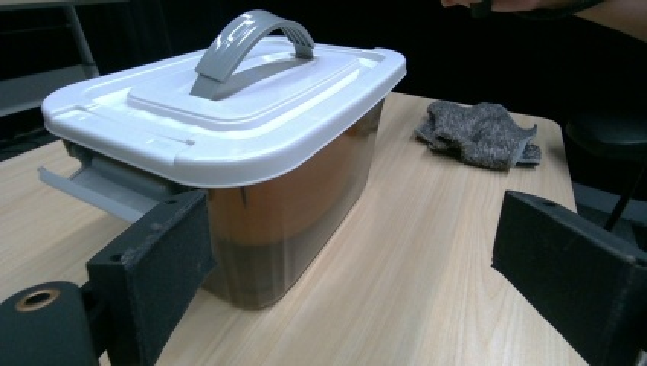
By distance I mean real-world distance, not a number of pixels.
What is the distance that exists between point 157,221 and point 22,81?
224.8cm

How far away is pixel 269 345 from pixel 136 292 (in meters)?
0.172

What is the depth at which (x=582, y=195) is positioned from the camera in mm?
1321

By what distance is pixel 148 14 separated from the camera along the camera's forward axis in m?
2.004

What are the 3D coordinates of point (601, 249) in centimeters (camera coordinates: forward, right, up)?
(6.3, 5.3, -1.3)

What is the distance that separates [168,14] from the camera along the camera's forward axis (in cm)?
151.2

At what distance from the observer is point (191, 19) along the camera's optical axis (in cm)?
152.0

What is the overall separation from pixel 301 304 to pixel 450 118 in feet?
1.058

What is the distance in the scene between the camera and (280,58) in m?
0.273

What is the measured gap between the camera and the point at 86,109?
185 millimetres

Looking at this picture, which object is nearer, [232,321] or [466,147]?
[232,321]

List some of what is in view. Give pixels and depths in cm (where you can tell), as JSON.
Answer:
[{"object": "box", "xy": [290, 206], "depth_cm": 19.5}, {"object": "grey end latch", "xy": [98, 186]}]

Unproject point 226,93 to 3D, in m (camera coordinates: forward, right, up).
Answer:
(0.204, -0.060, 0.055)

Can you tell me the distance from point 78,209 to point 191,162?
0.256m

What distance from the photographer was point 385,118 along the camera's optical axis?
0.507 m

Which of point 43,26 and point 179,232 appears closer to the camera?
point 179,232

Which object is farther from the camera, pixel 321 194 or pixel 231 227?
pixel 321 194

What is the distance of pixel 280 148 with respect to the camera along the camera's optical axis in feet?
0.497
